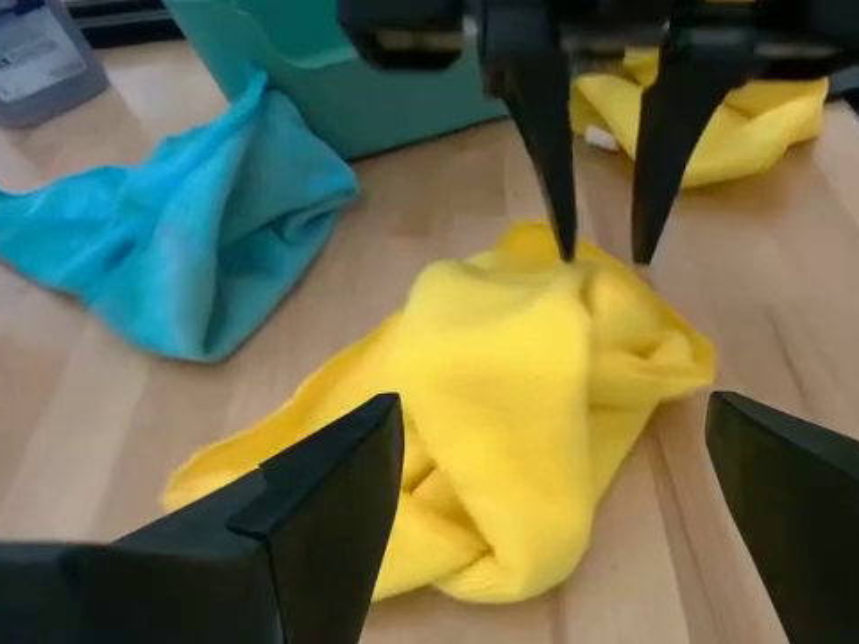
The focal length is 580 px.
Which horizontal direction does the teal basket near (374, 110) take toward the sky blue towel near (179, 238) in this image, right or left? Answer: left
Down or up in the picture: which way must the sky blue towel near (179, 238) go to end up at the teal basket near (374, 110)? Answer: up
